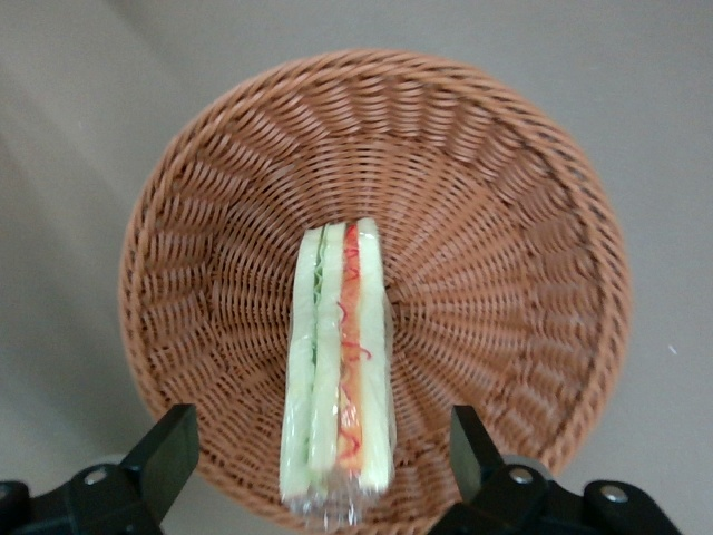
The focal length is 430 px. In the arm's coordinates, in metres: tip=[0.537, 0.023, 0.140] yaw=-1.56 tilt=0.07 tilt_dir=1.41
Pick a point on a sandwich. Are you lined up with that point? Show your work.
Sandwich: pixel (337, 369)
Where the gripper would land: (340, 367)
Error right in the image ≈ -0.002 m
Error up in the image ≈ -0.001 m
Image right, in the arm's axes = (cos(yaw), sin(yaw)) = (cos(-1.56), sin(-1.56)) = (0.011, -1.000)
Image up, in the arm's axes = (-sin(yaw), cos(yaw)) = (1.000, 0.011)
Move = error right · image right + error up · image up = -0.002 · (0.011, -1.000) + (-0.001) · (1.000, 0.011) = (-0.001, 0.002) m
New position = tip + move = (0.537, 0.023) + (-0.001, 0.002) = (0.536, 0.025) m
Distance to move = √((-0.001)² + 0.002²) = 0.002 m
Lined up (within 0.02 m)? 0.002 < 0.02, so yes
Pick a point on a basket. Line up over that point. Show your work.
Basket: pixel (501, 223)
Where the gripper would land: (340, 367)
Error right in the image ≈ 0.095 m
Error up in the image ≈ 0.065 m
Image right, in the arm's axes = (cos(yaw), sin(yaw)) = (cos(-1.56), sin(-1.56)) = (0.011, -1.000)
Image up, in the arm's axes = (-sin(yaw), cos(yaw)) = (1.000, 0.011)
Move = error right · image right + error up · image up = 0.095 · (0.011, -1.000) + 0.065 · (1.000, 0.011) = (0.066, -0.094) m
New position = tip + move = (0.537, 0.023) + (0.066, -0.094) = (0.603, -0.071) m
Distance to move = √(0.066² + (-0.094)²) = 0.115 m
Lined up to begin with (within 0.02 m)? 0.115 ≥ 0.02, so no
